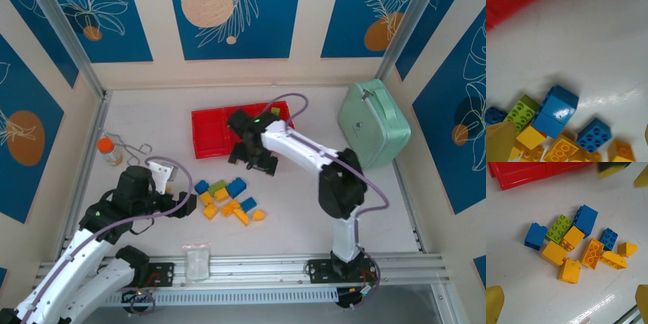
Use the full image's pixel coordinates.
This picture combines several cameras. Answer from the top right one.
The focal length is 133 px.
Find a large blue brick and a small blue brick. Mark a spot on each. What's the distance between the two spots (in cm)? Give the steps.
Large blue brick: pixel (556, 110), depth ≈ 17.4 cm
Small blue brick: pixel (595, 135), depth ≈ 19.4 cm
Difference in the image plane ≈ 6.8 cm
Depth difference = 19.4 - 17.4 = 2.0 cm
Total distance = √(difference in the image plane² + depth difference²) = √(6.8² + 2.0²) = 7.1 cm
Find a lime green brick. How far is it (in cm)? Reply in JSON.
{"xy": [522, 113], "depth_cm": 19.7}
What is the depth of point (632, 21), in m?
0.155
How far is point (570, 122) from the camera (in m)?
0.218
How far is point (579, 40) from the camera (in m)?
0.170
